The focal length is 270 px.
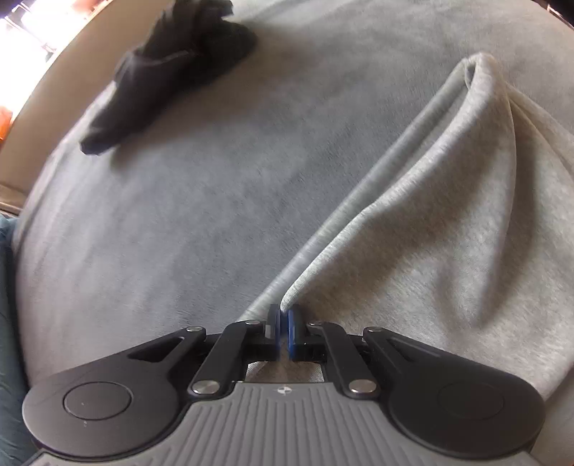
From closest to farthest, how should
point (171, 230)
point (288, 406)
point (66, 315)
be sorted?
point (288, 406) < point (171, 230) < point (66, 315)

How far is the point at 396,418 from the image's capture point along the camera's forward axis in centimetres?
4.5

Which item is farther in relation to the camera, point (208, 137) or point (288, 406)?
point (208, 137)

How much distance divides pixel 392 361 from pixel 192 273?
0.616 ft

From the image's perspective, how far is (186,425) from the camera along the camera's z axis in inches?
1.70

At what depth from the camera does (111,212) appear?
27.6cm

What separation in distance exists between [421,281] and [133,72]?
33.2cm

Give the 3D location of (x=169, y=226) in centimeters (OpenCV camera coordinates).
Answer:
(-11.0, -2.0, 23.7)

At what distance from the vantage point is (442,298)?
127 mm

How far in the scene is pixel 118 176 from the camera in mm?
288

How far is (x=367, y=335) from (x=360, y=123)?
6.95 inches

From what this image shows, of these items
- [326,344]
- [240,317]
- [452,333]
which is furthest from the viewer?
[240,317]

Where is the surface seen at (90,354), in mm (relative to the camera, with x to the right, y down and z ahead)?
(-246, 135, 250)

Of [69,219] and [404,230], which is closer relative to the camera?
[404,230]

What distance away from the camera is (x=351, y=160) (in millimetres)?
192

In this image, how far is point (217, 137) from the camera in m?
0.242

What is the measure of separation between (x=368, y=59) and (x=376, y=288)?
0.727 ft

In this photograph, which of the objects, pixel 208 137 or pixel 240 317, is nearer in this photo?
pixel 240 317

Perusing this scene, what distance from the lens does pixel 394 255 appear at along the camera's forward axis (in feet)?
0.454

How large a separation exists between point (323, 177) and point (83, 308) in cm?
32.8

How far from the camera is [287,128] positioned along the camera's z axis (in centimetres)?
21.8

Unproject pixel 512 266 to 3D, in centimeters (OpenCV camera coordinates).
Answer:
(14.7, 1.2, 12.6)

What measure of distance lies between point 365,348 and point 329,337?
0.041 ft
